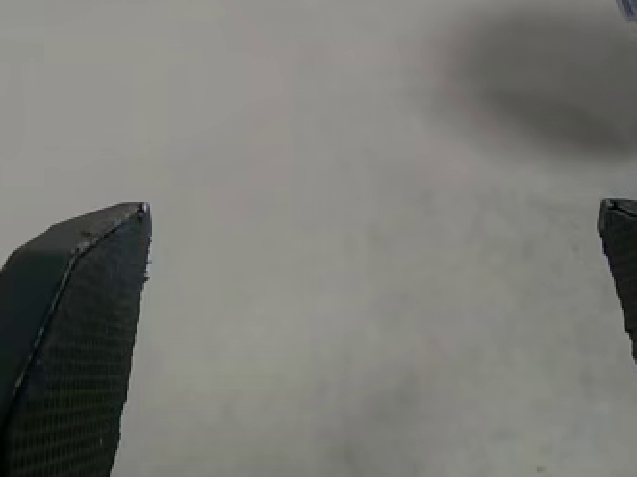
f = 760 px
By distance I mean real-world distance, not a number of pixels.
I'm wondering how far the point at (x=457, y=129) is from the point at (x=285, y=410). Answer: 4.6 inches
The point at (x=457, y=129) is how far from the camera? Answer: 10.3 inches
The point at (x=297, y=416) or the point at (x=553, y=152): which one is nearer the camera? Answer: the point at (x=297, y=416)
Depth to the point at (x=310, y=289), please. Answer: 8.7 inches
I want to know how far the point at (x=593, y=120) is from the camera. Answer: 10.3 inches
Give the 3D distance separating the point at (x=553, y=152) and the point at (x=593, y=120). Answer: 0.9 inches
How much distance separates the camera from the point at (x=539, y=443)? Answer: 7.7 inches
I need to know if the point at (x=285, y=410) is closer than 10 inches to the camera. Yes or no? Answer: yes
